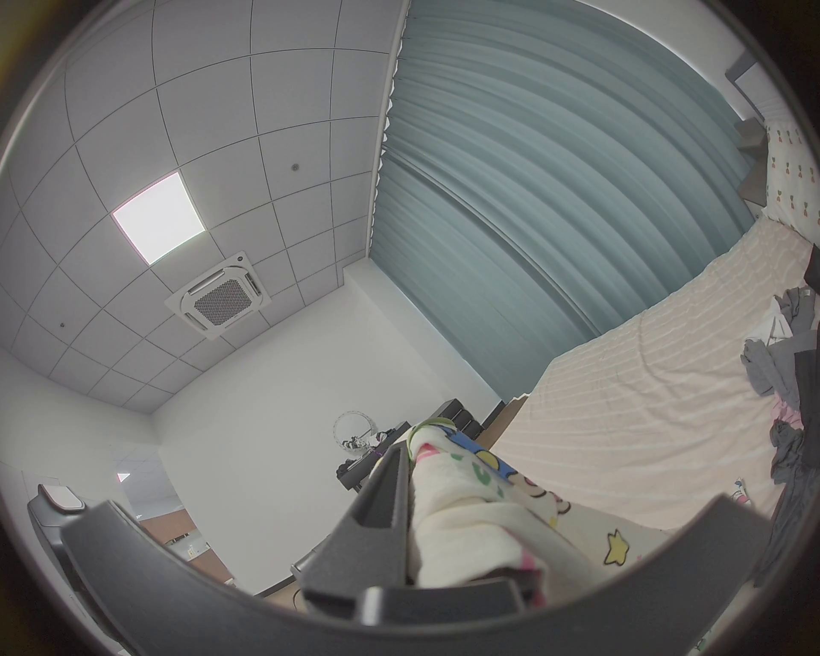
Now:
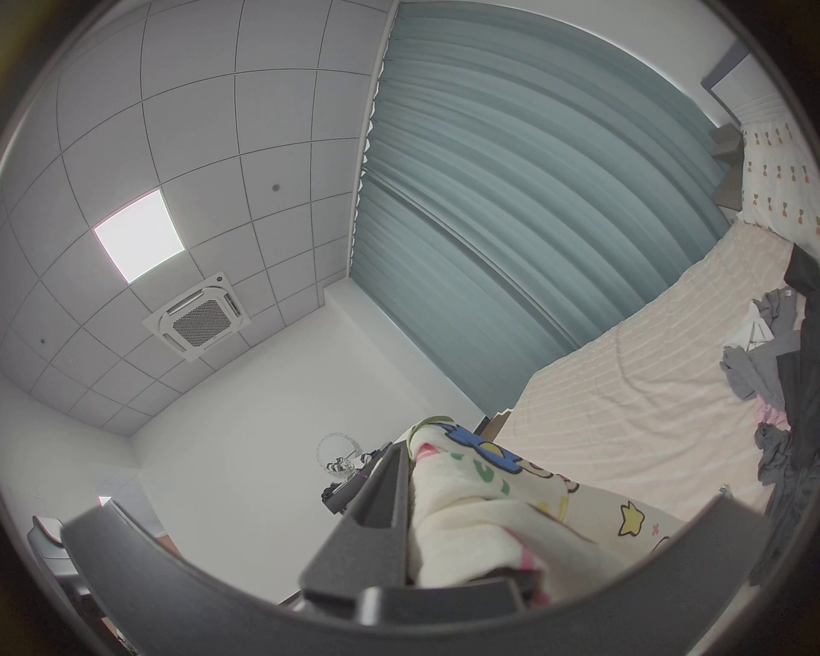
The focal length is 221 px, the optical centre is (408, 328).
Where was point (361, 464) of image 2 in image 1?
[377, 442]
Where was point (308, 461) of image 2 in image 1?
[324, 437]
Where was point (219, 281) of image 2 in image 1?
[240, 261]
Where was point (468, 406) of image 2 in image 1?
[485, 390]
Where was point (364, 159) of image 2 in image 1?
[384, 138]
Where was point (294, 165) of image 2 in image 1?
[313, 144]
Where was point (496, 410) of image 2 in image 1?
[512, 395]
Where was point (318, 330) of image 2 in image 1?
[337, 310]
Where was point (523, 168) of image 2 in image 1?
[548, 148]
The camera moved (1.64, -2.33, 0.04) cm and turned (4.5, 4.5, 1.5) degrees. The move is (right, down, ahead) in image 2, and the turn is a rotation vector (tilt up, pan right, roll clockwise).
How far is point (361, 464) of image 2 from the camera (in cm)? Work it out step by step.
Match in image 1: (377, 442)
Lens distortion: too large to triangulate
Depth by eye ≈ 219.3 cm
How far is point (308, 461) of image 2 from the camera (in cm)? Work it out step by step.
Match in image 1: (324, 437)
Lens distortion: too large to triangulate
Depth by eye ≈ 226.4 cm
